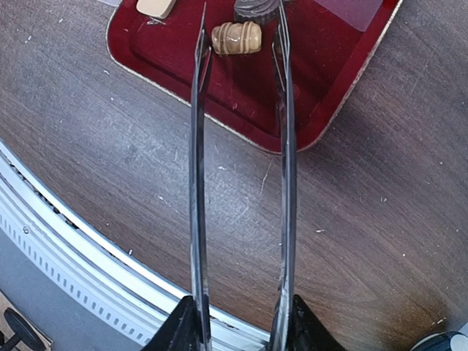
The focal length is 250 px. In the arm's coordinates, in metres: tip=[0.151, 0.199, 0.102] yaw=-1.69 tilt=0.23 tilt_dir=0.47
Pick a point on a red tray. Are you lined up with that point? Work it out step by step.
Red tray: pixel (335, 34)
Where the gripper would land: (257, 218)
Gap right in the image ≈ 0.056 m
Gap up in the image ≈ 0.134 m
Image right, in the arm's axes = (cos(yaw), sin(yaw)) = (cos(-1.69), sin(-1.69)) = (-0.119, -0.993)
Image up, in the arm's axes = (-sin(yaw), cos(yaw)) = (0.993, -0.119)
Move = gap right × image right + gap up × image up = 0.056 × (-0.119, -0.993) + 0.134 × (0.993, -0.119) = (0.126, -0.072) m
Target = tip + move = (0.151, 0.199) + (0.126, -0.072) = (0.277, 0.127) m
Length of the move = √(0.126² + (-0.072)²) = 0.145 m
Lined up (within 0.02 m)? 0.145 ≥ 0.02, so no
